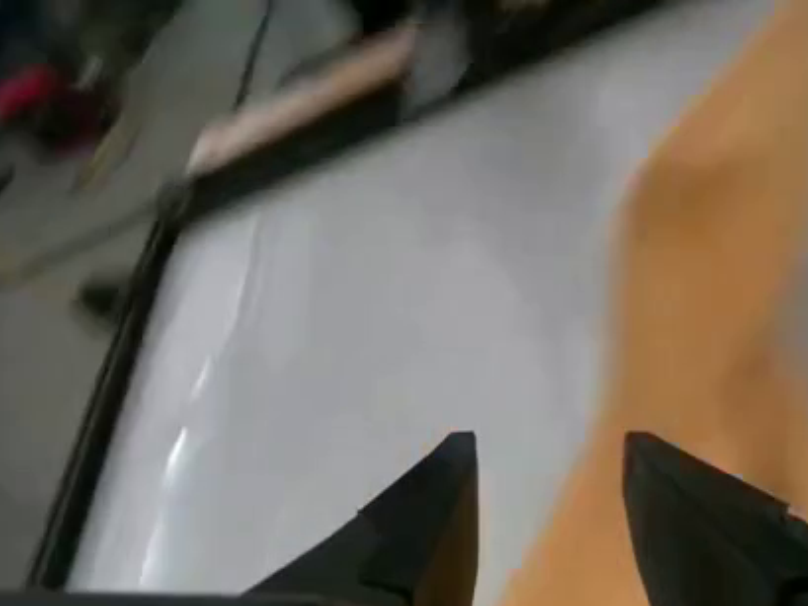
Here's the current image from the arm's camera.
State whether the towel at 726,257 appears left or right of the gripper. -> Right.
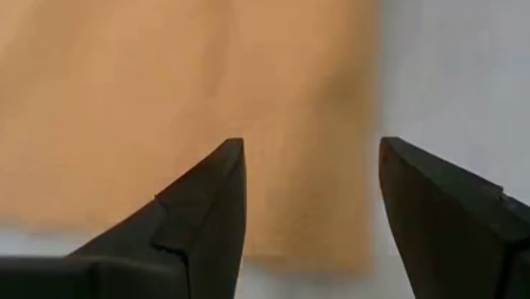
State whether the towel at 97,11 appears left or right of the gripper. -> Left.
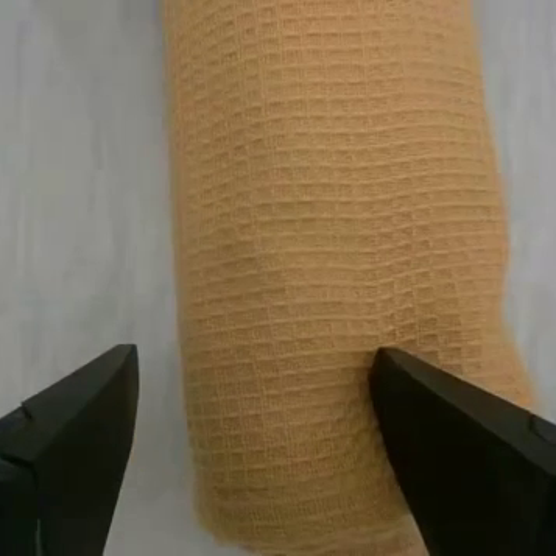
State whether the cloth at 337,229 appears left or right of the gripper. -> Right.
